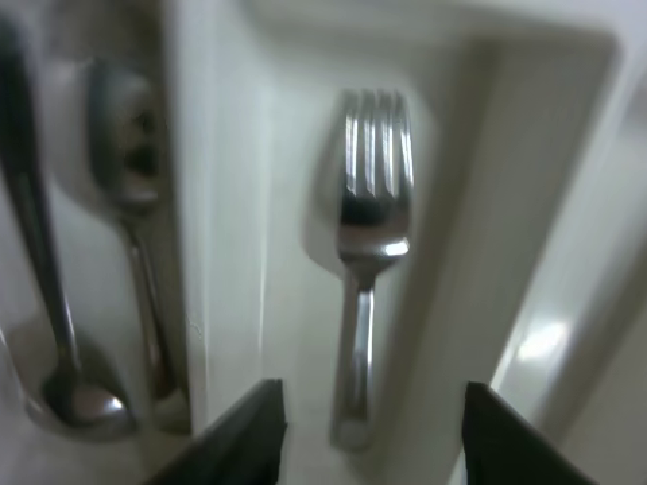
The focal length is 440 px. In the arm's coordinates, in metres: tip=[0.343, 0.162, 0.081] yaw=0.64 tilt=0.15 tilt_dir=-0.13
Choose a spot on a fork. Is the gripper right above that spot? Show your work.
Fork: pixel (378, 170)
Spot straight below the gripper: (346, 225)
Offset right in the image ~ 0.011 m
Offset up in the image ~ 0.020 m
Image right, in the arm's axes = (cos(yaw), sin(yaw)) = (cos(0.64), sin(0.64)) = (0.802, 0.597)
Image up, in the arm's axes = (-sin(yaw), cos(yaw)) = (-0.597, 0.802)
Move = offset right * image right + offset up * image up = 0.011 * (0.802, 0.597) + 0.020 * (-0.597, 0.802) = (-0.003, 0.023) m
New position = tip + move = (0.343, 0.162) + (-0.003, 0.023) = (0.340, 0.185) m
Length of the move = sqrt((-0.003)**2 + 0.023**2) = 0.023 m
Lined up (within 0.02 m)? 0.023 >= 0.02, so no
